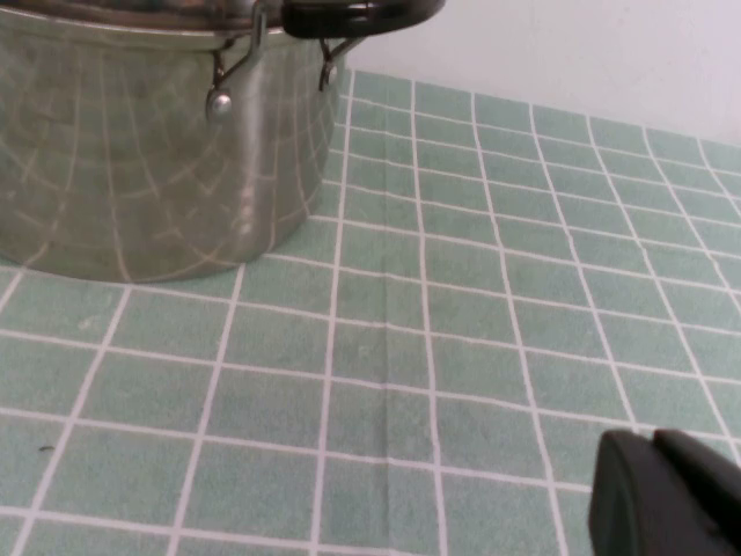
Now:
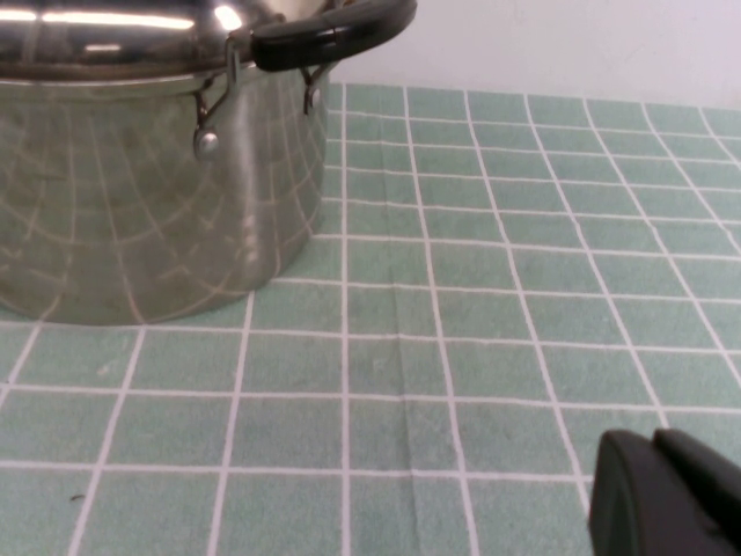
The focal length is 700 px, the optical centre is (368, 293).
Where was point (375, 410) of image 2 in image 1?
[356, 395]
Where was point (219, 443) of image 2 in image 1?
[196, 410]
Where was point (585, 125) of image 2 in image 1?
[586, 142]
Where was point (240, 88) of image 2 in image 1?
[262, 53]
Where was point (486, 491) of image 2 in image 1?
[460, 487]
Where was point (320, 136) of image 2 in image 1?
[329, 118]
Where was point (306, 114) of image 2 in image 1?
[320, 91]
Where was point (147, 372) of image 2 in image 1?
[129, 331]
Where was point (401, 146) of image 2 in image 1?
[404, 139]
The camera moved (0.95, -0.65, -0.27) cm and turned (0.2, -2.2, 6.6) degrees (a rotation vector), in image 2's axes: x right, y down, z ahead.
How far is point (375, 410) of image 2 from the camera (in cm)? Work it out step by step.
In image 1: (356, 395)
Lens distortion: small
Without the rotation = (356, 395) rotated by (-0.2, 2.2, -6.6) degrees = (395, 397)
Disparity in x = 395 − 375 = 20 px
Pixels from centre = 395 − 368 = 27 px
Depth = (focal length × move right − pixels from centre × move ahead) / disparity = (700 × 0.95 − 27 × (-0.27)) / 20 = (665 − (-7.29)) / 20 = 672.29 / 20 = 33.6 cm
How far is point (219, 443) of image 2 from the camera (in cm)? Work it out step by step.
In image 1: (196, 410)
Lens distortion: small
Without the rotation = (196, 410) rotated by (-0.2, 2.2, -6.6) degrees = (239, 429)
Disparity in x = 239 − 219 = 20 px
Pixels from centre = 239 − 368 = -129 px
Depth = (focal length × move right − pixels from centre × move ahead) / disparity = (700 × 0.95 − (-129) × (-0.27)) / 20 = (665 − 34.83) / 20 = 630.17 / 20 = 31.5 cm
